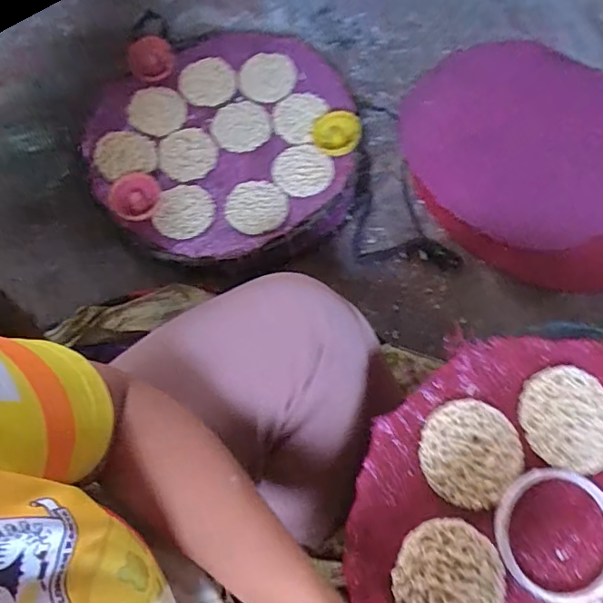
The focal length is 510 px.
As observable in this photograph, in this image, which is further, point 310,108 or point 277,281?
point 310,108

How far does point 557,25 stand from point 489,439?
2.236 ft

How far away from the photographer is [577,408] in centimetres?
39.4

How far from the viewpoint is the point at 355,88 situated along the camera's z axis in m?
0.75

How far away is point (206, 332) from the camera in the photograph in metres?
0.46

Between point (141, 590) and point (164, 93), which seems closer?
point (141, 590)

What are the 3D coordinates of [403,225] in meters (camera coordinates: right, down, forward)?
(0.137, -0.102, 0.688)

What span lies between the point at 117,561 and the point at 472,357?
0.935ft

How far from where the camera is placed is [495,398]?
16.06 inches

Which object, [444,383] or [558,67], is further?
[558,67]

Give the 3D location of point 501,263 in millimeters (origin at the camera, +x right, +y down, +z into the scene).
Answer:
(264, -50, 676)

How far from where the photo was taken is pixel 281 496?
0.42m

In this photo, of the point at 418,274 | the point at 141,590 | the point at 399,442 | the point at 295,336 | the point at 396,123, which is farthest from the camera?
the point at 396,123

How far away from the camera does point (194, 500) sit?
329mm

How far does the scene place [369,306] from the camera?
2.172 feet

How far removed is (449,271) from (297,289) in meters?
0.28

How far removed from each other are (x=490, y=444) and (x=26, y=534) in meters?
0.31

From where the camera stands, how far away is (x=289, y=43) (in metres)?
0.75

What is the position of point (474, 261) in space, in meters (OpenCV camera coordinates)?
(0.227, -0.053, 0.674)

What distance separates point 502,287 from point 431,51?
381mm

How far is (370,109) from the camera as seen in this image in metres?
0.74

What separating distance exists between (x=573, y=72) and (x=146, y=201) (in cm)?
61.0

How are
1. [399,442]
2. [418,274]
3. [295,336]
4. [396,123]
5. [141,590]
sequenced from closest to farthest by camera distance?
[141,590], [399,442], [295,336], [418,274], [396,123]
